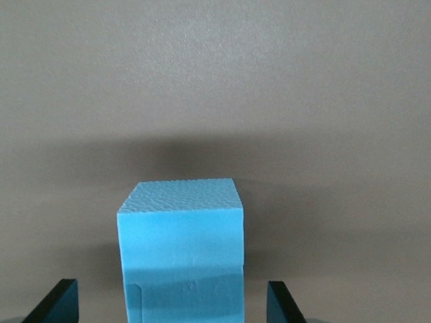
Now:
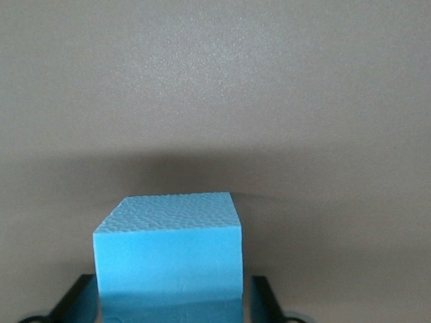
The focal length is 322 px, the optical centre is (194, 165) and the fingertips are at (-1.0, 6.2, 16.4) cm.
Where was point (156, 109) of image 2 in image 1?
[167, 103]
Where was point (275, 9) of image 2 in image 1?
[276, 13]
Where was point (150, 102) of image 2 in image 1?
[161, 97]
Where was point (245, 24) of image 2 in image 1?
[249, 27]
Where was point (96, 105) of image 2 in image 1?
[113, 99]
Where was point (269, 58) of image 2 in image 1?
[270, 58]
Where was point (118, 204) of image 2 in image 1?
[134, 189]
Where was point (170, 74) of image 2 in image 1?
[180, 71]
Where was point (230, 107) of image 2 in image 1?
[234, 102]
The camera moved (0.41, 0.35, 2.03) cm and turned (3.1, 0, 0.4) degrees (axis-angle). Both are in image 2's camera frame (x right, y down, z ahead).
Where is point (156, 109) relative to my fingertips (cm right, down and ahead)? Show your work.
In image 1: (167, 103)
Lens distortion: small
Without the rotation = (167, 103) rotated by (-3.1, 0, -0.4) degrees = (167, 121)
Disparity in y = 121 - 109 = 12 px
Pixels from centre = 121 - 165 = -44 px
Depth = (focal length × move down - pixels from centre × move ahead) / disparity = (322 × 0.35 - (-44) × 2.03) / 12 = (112.7 - (-89.32)) / 12 = 202.02 / 12 = 16.8 cm
Right of the camera = (x - centre x) × depth / focal length = (156 - 194) × 16.8 / 322 = -2.0 cm
Down from the camera = (y - centre y) × depth / focal length = (109 - 165) × 16.8 / 322 = -2.9 cm
Offset = (right, down, depth) - fingertips = (-2.0, -2.9, 16.8) - (-1.0, 6.2, 16.4) = (-1.0, -9.1, 0.4) cm
Would the fingertips close on that exact spot? no
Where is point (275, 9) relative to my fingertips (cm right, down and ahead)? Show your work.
In image 1: (276, 13)
Lens distortion: small
Without the rotation = (276, 13) rotated by (-3.1, 0, -0.4) degrees = (273, 33)
Disparity in y = 33 - 9 = 24 px
Pixels from centre = 33 - 165 = -132 px
Depth = (focal length × move down - pixels from centre × move ahead) / disparity = (322 × 0.35 - (-132) × 2.03) / 24 = (112.7 - (-267.96)) / 24 = 380.66 / 24 = 15.9 cm
Right of the camera = (x - centre x) × depth / focal length = (275 - 194) × 15.9 / 322 = 4.0 cm
Down from the camera = (y - centre y) × depth / focal length = (9 - 165) × 15.9 / 322 = -7.7 cm
Offset = (right, down, depth) - fingertips = (4.0, -7.7, 15.9) - (-1.0, 6.2, 16.4) = (5.0, -13.9, -0.5) cm
Would the fingertips close on that exact spot? no
